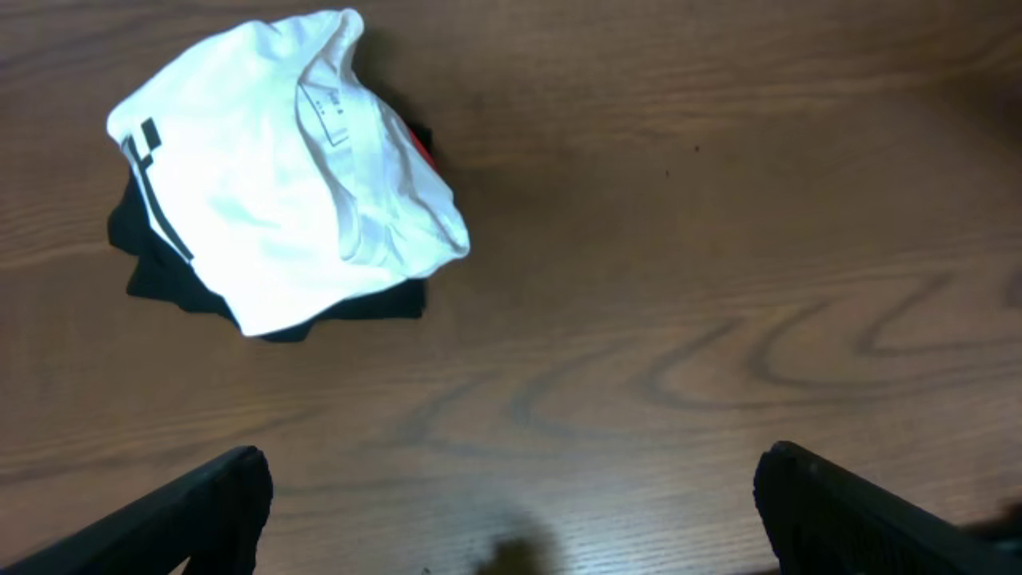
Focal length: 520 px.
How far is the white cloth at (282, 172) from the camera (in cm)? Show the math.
Physical size ≈ 20.2 cm
Opposite edges: (212, 37), (347, 297)
Apparent size = sqrt((347 - 212)^2 + (297 - 37)^2) = 293 px
Distance from the camera = focal length * physical size / apparent size = 520 * 20.2 / 293 = 35.8 cm
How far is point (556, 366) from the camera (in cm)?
44.7
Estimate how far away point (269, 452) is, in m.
0.439
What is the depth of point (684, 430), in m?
0.434
